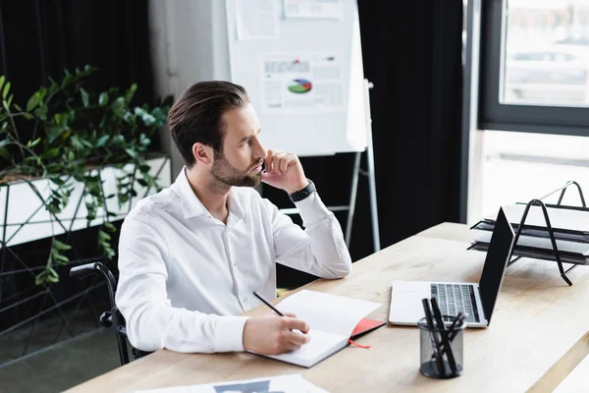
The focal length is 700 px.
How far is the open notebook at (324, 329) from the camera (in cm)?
162.8
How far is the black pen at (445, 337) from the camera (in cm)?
135.2
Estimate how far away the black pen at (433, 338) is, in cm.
135.1
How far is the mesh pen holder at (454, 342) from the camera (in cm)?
135.4
